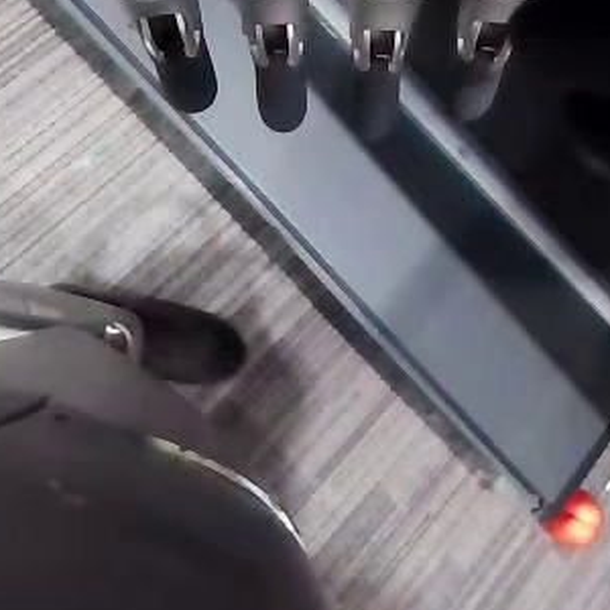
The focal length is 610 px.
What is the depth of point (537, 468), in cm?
52.8
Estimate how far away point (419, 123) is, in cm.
50.7
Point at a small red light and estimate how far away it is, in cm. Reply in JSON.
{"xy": [578, 525], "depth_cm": 64.1}
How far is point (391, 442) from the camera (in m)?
0.633
